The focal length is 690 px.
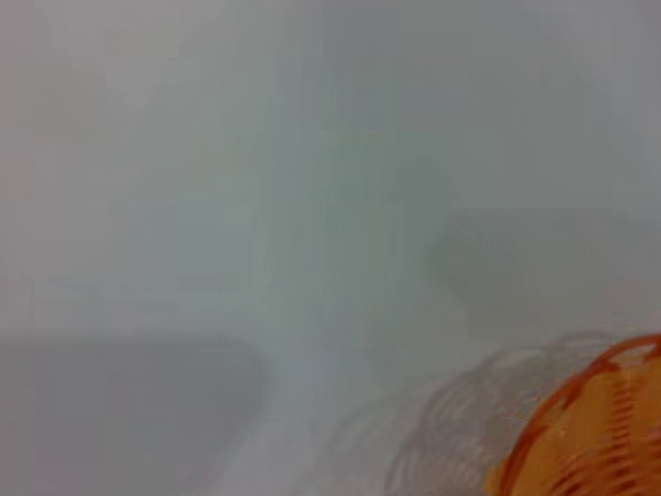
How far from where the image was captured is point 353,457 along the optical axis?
229 mm

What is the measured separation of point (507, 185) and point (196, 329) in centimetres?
14.7

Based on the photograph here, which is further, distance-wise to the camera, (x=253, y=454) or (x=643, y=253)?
(x=643, y=253)

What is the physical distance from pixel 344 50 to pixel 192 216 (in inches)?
4.26

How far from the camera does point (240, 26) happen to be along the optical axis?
296mm

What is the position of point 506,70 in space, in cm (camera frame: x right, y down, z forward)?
(8.2, -8.2, 32.5)

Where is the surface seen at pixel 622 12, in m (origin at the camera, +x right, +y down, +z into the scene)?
(0.149, -0.121, 0.362)

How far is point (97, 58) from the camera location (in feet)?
0.888

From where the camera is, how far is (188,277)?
0.241 meters

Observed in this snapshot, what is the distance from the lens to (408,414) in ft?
0.789

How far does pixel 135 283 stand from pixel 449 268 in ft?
0.390

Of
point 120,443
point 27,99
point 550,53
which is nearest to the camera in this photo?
point 120,443

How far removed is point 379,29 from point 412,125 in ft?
0.171

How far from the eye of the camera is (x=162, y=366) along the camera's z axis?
0.225 metres

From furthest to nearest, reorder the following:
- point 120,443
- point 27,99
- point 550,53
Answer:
point 550,53 → point 27,99 → point 120,443

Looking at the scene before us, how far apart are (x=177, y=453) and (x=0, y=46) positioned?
167 millimetres

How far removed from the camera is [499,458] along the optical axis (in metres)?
0.242

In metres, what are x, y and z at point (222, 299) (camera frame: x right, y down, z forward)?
(-0.038, 0.018, 0.240)

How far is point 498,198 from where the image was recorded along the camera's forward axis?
0.956ft

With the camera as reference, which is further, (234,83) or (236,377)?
(234,83)

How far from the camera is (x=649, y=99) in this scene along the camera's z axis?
34.0 cm

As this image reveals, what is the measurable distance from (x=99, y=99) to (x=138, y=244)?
62 millimetres

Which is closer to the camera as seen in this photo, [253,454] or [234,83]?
[253,454]
